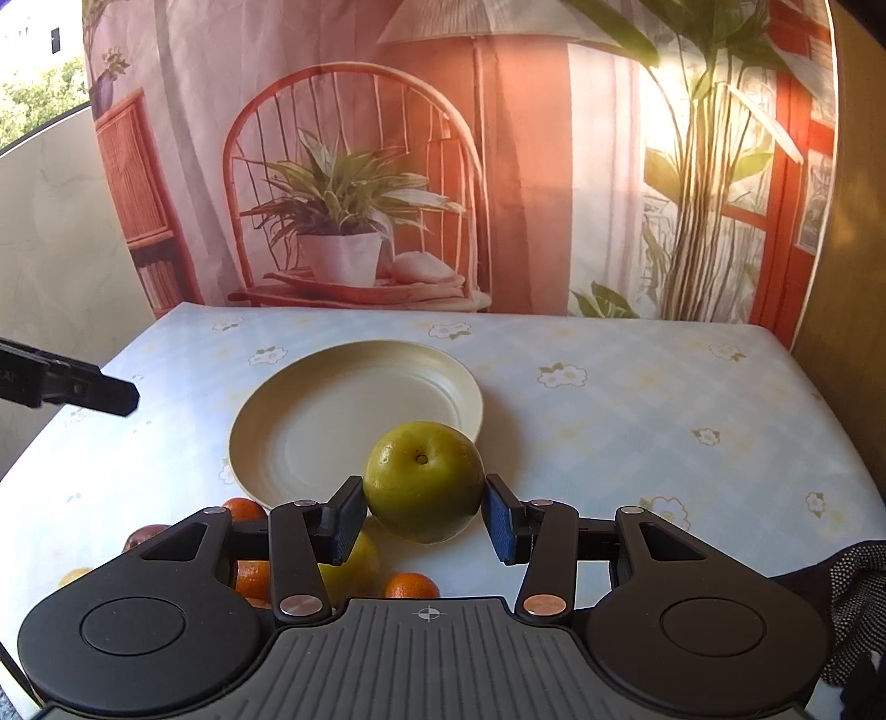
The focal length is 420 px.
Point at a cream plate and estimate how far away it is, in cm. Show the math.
Pixel: (305, 431)
Edges: (230, 463), (465, 368)
Size in the image = sqrt((465 - 230)**2 + (463 - 368)**2) = 253 px
Real size ~ 19.5 cm
Distance from the camera = focal length * real size / size in the image = 420 * 19.5 / 253 = 32.4 cm
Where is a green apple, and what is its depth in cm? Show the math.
Pixel: (422, 478)
Edges: (366, 466), (481, 497)
Size in the image = sqrt((481 - 366)**2 + (497 - 466)**2) = 119 px
Real size ~ 3.7 cm
Distance from the camera = focal length * real size / size in the image = 420 * 3.7 / 119 = 13.1 cm
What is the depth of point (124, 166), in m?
0.541
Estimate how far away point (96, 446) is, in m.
0.341
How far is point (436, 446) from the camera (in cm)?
12.7
